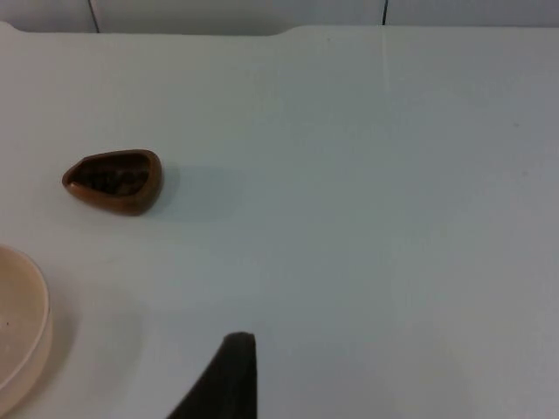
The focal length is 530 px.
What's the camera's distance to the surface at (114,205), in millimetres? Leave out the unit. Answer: 500
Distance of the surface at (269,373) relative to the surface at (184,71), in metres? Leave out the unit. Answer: 0.42
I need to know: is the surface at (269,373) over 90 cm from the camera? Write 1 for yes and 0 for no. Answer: 0
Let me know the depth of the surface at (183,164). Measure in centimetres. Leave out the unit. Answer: 56
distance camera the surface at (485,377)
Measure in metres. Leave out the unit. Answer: 0.40
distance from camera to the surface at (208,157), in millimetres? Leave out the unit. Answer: 566
